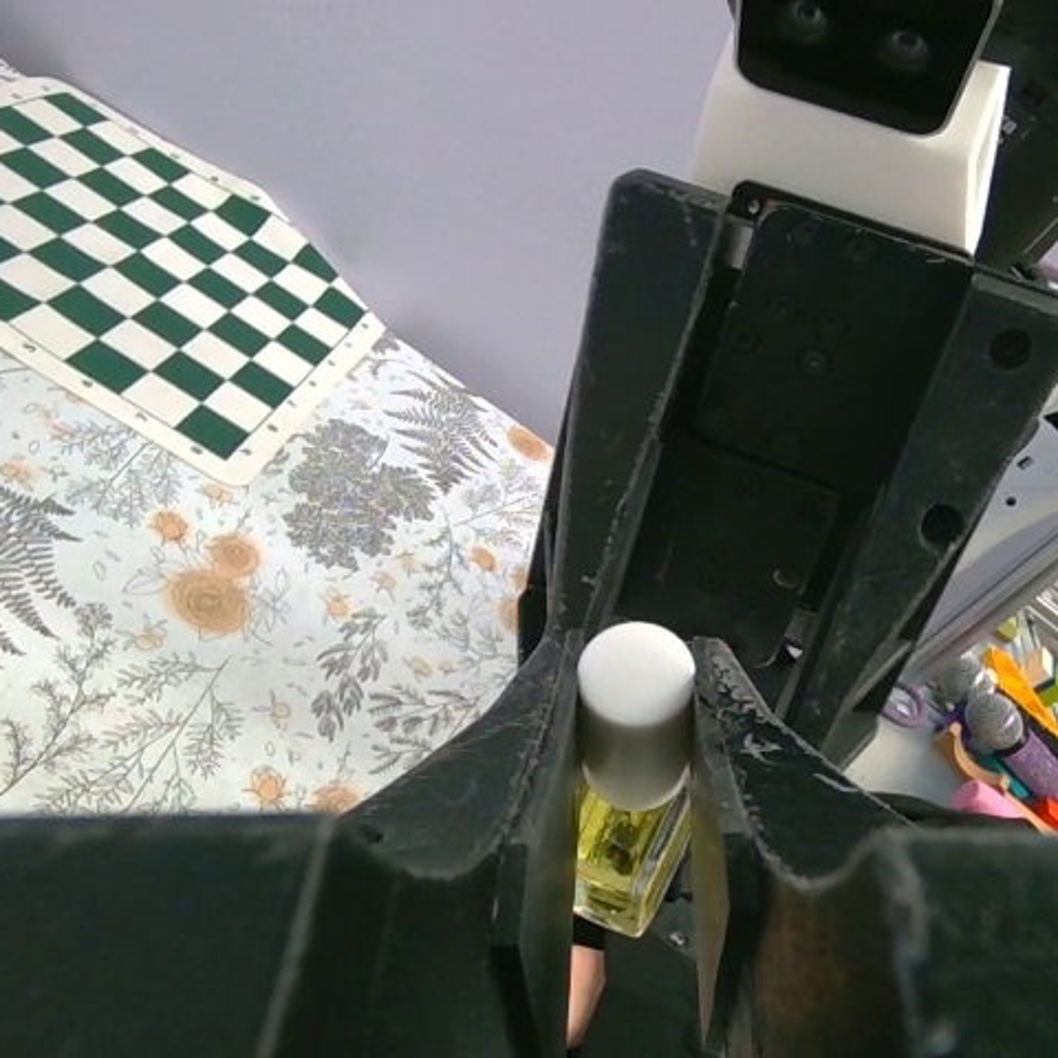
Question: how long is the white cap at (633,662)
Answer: 2.5 centimeters

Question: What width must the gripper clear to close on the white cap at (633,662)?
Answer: 1.2 centimeters

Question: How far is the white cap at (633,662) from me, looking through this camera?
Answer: 12.7 centimeters

